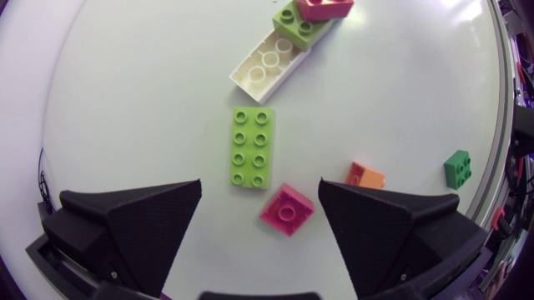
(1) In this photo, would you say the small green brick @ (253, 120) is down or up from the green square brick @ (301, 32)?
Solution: down
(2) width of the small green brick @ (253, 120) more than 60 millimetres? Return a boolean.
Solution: false
